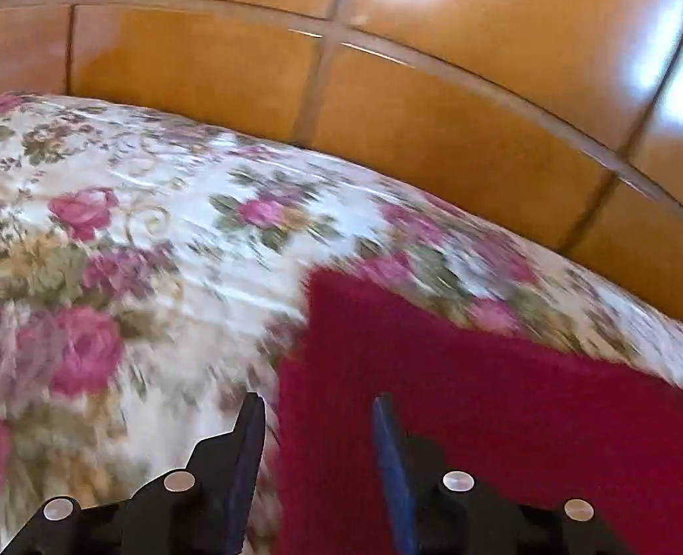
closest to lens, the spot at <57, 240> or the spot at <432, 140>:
The spot at <57, 240>
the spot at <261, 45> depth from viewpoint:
429 mm
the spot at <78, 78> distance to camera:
469 mm
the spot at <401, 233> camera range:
353 mm
